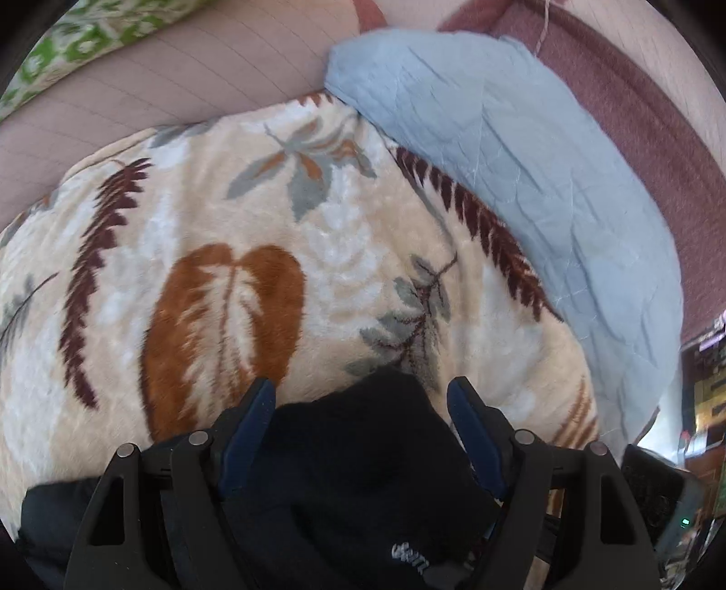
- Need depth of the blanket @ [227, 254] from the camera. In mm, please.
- 172mm
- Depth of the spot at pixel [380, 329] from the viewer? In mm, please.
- 182mm
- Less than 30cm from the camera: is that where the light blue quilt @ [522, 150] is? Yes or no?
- yes
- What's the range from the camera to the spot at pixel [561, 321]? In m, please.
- 0.167m
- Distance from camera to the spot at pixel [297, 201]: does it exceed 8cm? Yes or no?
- yes
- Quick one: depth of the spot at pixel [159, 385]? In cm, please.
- 12.3cm
